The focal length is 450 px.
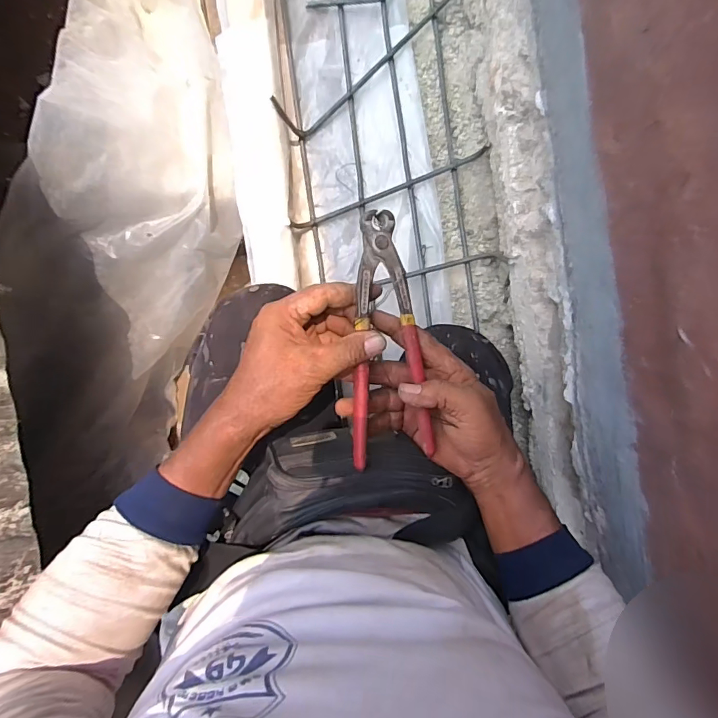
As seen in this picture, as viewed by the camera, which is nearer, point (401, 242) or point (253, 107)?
point (253, 107)

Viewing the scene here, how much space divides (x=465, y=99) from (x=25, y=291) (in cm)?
77.6

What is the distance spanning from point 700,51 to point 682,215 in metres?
0.101

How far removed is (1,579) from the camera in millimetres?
497

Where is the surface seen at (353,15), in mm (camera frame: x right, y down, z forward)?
(-8, -582, 759)

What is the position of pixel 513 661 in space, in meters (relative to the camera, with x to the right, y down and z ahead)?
(0.095, 0.186, 0.271)

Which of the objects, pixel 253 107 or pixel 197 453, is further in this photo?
pixel 253 107

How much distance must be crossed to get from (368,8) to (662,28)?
61.1 cm

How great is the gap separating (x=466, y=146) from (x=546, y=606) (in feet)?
2.261

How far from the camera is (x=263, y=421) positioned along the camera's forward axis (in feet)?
1.177

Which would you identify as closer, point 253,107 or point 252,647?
point 252,647

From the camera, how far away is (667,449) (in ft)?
1.183

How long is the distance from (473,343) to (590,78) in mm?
350

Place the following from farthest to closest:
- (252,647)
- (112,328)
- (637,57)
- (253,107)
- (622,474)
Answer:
(112,328)
(253,107)
(622,474)
(637,57)
(252,647)

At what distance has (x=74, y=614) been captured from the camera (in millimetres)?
327

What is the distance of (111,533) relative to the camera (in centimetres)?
34.4

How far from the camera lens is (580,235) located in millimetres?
472

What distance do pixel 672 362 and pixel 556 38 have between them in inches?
14.70

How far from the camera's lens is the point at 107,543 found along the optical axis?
343 millimetres

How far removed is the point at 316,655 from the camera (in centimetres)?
25.7

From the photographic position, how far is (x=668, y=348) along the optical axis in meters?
0.343

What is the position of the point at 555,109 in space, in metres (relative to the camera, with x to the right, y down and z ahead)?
(0.221, -0.279, 0.489)

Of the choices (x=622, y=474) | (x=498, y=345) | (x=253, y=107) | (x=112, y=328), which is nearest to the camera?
(x=622, y=474)
